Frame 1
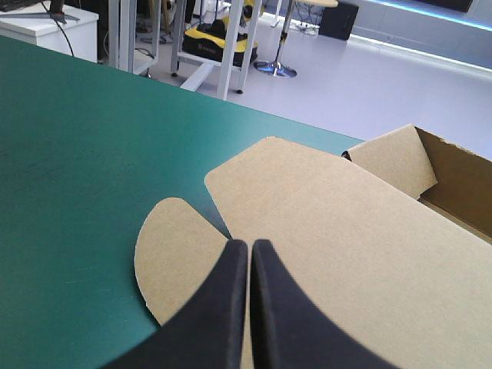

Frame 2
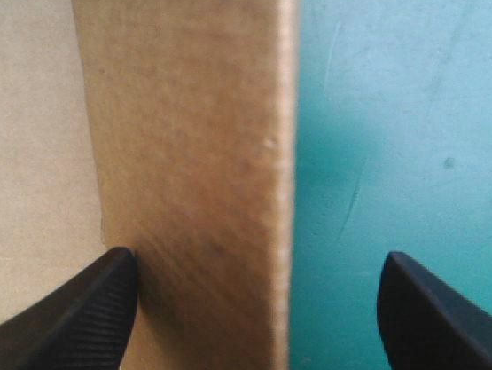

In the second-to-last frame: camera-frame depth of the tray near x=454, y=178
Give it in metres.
About 0.585 m from the camera.
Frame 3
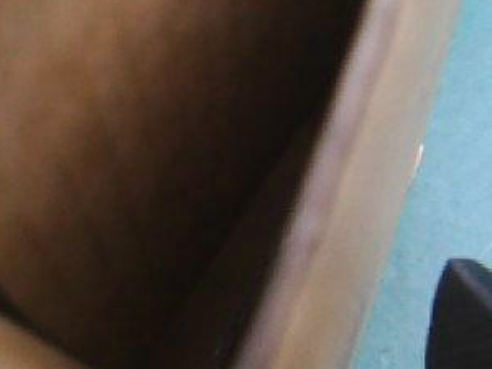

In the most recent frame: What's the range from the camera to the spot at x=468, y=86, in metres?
The camera is 0.234 m from the spot at x=468, y=86.
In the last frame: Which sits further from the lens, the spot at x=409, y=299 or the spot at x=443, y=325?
The spot at x=409, y=299 is the farther one.
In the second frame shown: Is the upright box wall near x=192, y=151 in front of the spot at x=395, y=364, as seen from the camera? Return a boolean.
True
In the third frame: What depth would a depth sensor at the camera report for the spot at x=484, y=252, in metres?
0.219 m or so.
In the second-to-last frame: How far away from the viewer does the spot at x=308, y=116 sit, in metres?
Estimated at 0.164 m.
